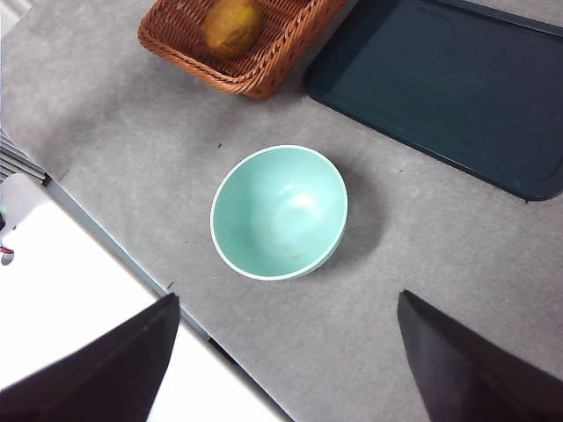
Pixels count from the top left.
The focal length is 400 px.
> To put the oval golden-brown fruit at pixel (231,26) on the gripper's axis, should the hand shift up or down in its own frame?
Move the gripper up.
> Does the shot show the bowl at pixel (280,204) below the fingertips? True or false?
False.
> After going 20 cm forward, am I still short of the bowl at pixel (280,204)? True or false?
true
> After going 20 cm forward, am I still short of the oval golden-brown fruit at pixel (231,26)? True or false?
true
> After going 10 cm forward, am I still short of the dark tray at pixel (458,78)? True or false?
true
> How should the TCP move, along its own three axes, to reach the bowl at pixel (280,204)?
Shift 0.8 cm to the left, 6.3 cm down and 25.8 cm forward.
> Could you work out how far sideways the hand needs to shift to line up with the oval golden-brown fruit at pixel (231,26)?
6.1 cm to the left or so.
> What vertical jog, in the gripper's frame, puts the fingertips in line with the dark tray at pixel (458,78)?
It's 5.1 cm up.
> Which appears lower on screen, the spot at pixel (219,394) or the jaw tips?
In the photo, the spot at pixel (219,394) appears lower than the jaw tips.
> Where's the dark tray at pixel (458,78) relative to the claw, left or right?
Looks like right.
